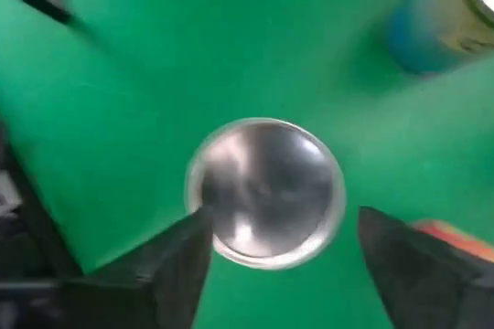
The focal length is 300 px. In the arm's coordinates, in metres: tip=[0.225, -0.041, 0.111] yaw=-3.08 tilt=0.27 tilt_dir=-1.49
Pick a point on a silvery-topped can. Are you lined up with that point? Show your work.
Silvery-topped can: pixel (445, 32)
Where the gripper would land: (274, 180)
Gap right in the image: about 0.090 m
Gap up in the image: about 0.088 m
Image right, in the arm's axes = (cos(yaw), sin(yaw)) = (cos(-3.08), sin(-3.08)) = (-0.998, -0.062)
Image up, in the arm's axes = (-sin(yaw), cos(yaw)) = (0.062, -0.998)
Move = gap right * image right + gap up * image up = 0.090 * (-0.998, -0.062) + 0.088 * (0.062, -0.998) = (-0.084, -0.093) m
Goal = tip + move = (0.225, -0.041) + (-0.084, -0.093) = (0.141, -0.134) m
Distance to move = sqrt((-0.084)^2 + (-0.093)^2) = 0.125 m
Lined up (within 0.02 m)? 0.125 >= 0.02, so no
